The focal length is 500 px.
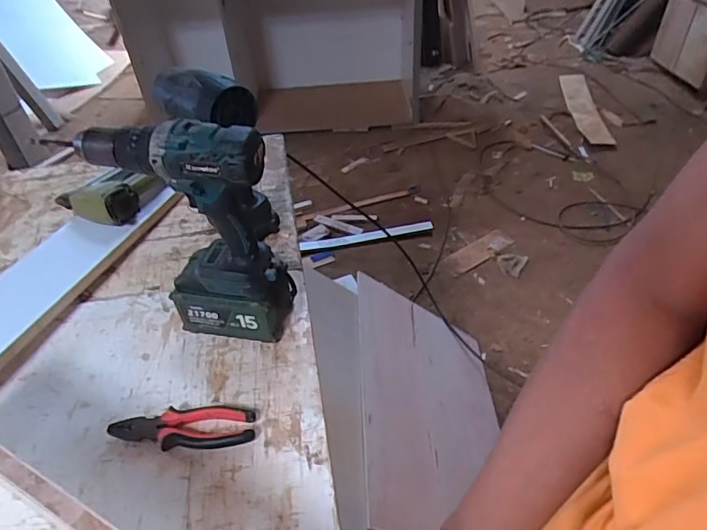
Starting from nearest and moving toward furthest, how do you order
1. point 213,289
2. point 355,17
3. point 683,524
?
point 683,524 → point 213,289 → point 355,17

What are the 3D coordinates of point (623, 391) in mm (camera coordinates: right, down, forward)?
(185, 86, 345)

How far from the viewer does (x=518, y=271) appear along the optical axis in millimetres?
1861

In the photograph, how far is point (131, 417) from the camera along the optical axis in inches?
22.56

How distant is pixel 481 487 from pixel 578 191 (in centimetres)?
209.1

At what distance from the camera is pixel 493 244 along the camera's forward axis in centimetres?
196.3

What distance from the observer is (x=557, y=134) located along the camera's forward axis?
8.380 ft

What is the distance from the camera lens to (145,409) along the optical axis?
1.938 feet

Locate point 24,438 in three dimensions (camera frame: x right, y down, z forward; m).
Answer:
(-0.369, 0.195, 0.566)

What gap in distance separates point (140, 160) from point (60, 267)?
383mm

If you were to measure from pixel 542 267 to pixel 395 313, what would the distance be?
31.27 inches

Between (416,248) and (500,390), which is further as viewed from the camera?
(416,248)

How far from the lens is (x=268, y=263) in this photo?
0.61 metres

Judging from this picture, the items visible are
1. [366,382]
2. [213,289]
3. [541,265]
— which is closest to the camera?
[213,289]

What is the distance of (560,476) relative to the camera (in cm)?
33.9

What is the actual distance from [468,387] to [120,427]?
39.34 inches

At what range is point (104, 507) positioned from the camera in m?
0.51

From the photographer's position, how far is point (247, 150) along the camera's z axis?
488mm

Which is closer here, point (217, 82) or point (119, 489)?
point (119, 489)

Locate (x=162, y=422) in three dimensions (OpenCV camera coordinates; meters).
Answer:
(-0.212, 0.174, 0.558)

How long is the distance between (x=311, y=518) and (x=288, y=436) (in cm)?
9.2

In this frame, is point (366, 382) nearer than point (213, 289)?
No

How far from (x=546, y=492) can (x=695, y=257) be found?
177mm
